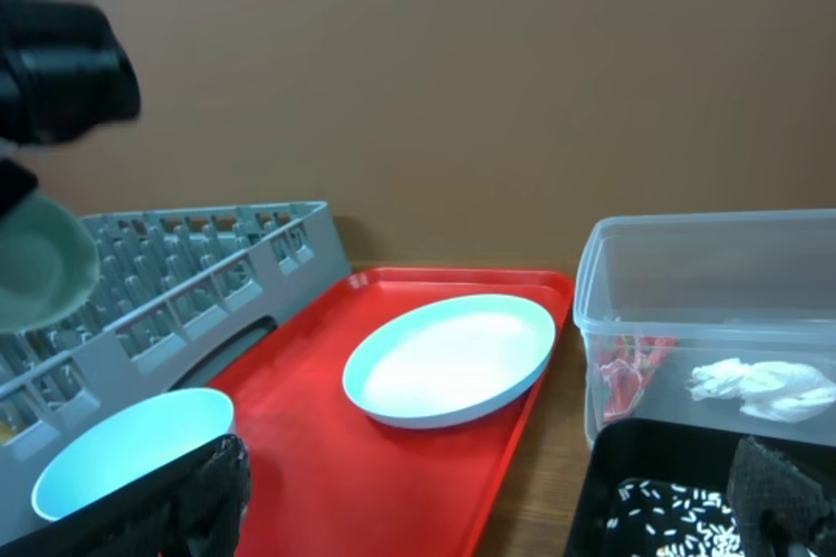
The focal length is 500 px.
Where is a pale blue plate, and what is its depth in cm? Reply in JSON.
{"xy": [454, 358], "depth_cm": 45.8}
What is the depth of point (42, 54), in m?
0.266
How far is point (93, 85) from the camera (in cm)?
28.4
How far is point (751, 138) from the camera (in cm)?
50.1
